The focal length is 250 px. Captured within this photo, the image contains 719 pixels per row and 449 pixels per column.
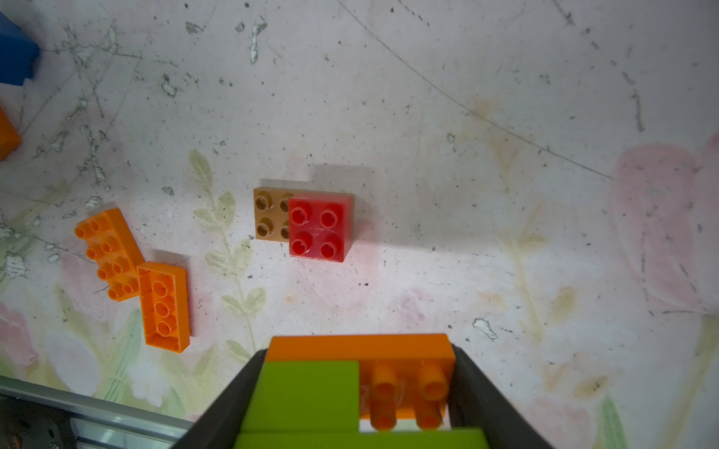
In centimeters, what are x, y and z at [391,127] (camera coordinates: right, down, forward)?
(2.0, -4.9, 14.6)

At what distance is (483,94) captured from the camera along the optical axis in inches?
5.28

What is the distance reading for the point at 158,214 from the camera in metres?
0.186

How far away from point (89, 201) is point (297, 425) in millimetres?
238

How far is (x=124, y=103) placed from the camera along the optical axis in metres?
0.170

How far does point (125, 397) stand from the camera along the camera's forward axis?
239mm

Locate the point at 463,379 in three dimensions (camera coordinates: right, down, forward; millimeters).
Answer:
(32, 45, 76)

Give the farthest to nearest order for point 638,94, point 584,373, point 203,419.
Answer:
point 584,373 > point 638,94 > point 203,419

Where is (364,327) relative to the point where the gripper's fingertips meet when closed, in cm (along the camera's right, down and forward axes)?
(0.5, 2.1, 8.3)

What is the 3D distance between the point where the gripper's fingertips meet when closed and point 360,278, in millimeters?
76

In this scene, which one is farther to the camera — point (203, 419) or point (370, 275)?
point (370, 275)

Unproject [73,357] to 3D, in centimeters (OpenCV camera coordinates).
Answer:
(-26.7, 12.2, 23.8)

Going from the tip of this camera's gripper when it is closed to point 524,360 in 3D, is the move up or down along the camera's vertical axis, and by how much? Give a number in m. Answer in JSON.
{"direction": "down", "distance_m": 0.036}

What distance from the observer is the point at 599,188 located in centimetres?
13.5

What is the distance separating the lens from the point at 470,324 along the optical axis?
0.540ft

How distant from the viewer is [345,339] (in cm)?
8.9

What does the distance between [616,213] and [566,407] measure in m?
0.124

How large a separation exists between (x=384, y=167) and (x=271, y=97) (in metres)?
0.079

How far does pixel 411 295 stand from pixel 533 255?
0.248 feet

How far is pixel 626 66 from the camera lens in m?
0.121

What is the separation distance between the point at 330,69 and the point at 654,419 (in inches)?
11.16

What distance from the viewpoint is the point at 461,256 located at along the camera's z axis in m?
0.156

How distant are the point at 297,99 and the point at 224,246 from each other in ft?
0.359

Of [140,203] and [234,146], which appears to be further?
[140,203]

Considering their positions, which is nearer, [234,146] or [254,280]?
[234,146]

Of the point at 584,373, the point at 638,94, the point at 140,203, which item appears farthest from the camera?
the point at 140,203

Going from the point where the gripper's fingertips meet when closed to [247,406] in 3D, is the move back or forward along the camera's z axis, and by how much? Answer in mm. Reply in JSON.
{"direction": "back", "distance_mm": 27}
